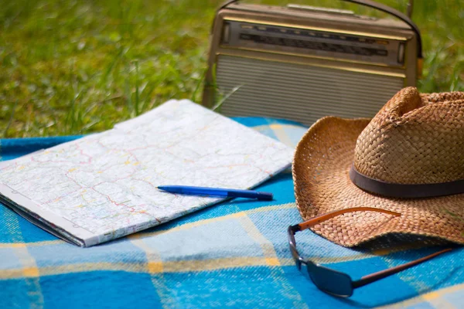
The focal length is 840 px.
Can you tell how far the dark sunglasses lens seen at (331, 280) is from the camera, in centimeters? 83.7
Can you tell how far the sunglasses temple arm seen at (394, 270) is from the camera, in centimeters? 85.4
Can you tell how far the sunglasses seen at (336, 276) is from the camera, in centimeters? 83.0
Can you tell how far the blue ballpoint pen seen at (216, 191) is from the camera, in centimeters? 101.6
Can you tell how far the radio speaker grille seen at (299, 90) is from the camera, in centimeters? 134.7
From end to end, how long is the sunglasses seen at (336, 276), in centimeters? 15.8
